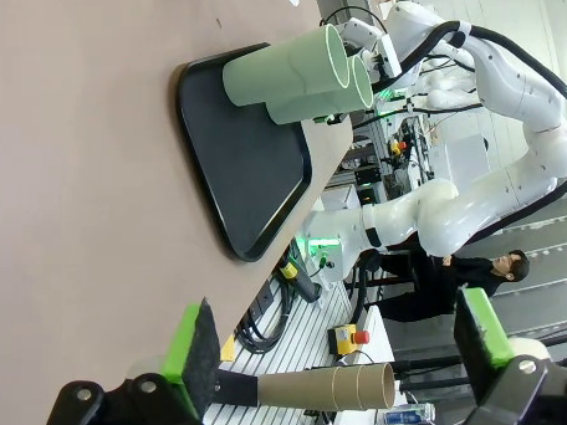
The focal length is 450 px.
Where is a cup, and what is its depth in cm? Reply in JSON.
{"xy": [306, 65], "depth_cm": 55.0}
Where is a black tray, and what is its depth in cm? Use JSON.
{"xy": [250, 160], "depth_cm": 63.0}
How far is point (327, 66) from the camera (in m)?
0.544
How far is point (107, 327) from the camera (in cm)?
32.5
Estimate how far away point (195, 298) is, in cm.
45.0
